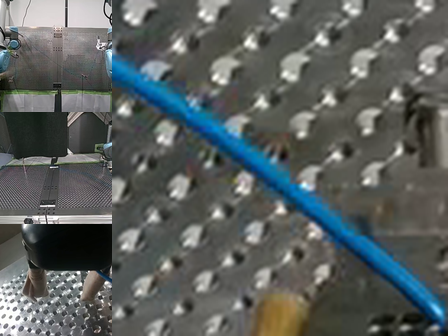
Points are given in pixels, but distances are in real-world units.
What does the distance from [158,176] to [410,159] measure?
7.8cm

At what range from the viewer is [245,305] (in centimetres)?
34.6

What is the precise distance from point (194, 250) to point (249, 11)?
8.9 centimetres

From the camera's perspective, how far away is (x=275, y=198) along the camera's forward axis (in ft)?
1.040

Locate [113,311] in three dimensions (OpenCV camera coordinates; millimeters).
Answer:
(-56, 49, 349)

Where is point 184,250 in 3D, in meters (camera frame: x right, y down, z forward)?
(-0.031, 0.027, 0.331)

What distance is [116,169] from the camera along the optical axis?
0.315 m

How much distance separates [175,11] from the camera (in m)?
0.282

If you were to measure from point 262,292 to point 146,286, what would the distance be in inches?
1.54

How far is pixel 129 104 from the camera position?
302 millimetres

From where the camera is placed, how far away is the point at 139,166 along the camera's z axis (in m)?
0.314

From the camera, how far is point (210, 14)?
11.14 inches

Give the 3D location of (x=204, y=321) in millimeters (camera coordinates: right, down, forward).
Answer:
(-26, 53, 348)

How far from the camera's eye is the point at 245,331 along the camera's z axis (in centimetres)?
35.0

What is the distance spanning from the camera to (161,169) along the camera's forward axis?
31.3 cm
